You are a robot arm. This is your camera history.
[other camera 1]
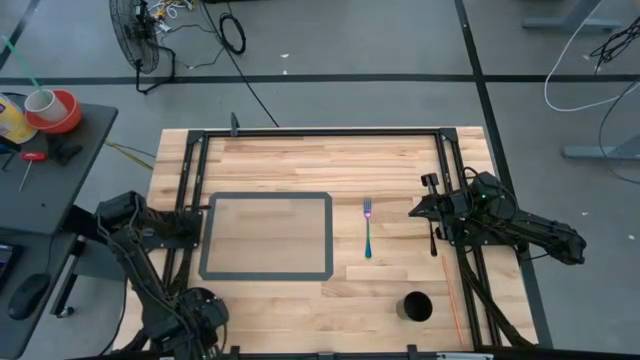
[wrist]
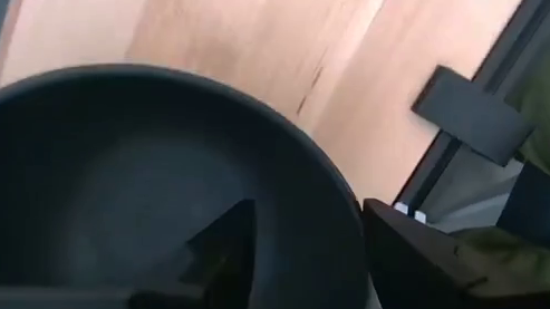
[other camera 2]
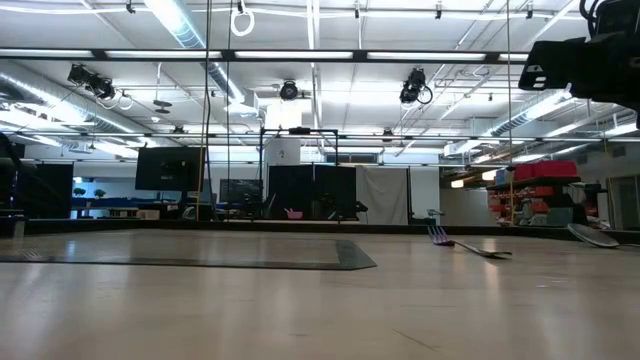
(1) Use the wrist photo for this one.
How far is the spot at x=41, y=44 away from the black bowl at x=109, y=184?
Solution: 6.9 cm
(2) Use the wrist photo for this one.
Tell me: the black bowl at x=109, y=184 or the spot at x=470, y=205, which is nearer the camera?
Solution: The black bowl at x=109, y=184
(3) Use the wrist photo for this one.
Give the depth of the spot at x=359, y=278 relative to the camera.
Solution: 12.1 cm
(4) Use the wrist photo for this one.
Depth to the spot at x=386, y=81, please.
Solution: 17.0 cm
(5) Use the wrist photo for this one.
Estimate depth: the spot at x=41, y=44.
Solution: 15.6 cm
